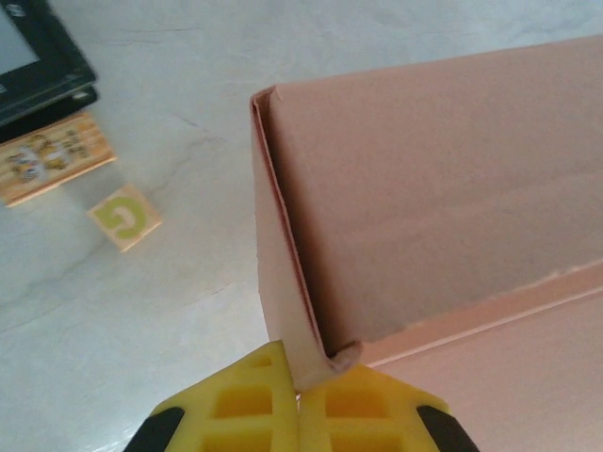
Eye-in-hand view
Input: I need to know: is the folded wall at pixel column 424, row 188 nearer the camera than the spot at column 21, row 341 is?
Output: yep
Input: I need to know: is the spot at column 390, row 379 nearer the camera than the tiny tan block at pixel column 123, row 216 is?
Output: yep
Input: I need to know: is the spot at column 491, row 373 nearer the camera than the spot at column 209, row 208 is?
Output: yep
Input: I need to know: is the spot at column 188, row 209 nearer the camera than the spot at column 398, row 149 is?
Output: nope
Input: Roughly how far is the tiny tan block at pixel column 123, row 216 from the spot at column 209, row 208 in the actual scene? [centimeters] No need to be exact. Tell me briefly.
Output: My estimate is 6cm.
Input: Please tell me the depth of the spot at column 378, row 54 as seen from the camera. [centimeters] No need to be exact. Tell me briefly.
Output: It's roughly 31cm from the lens.
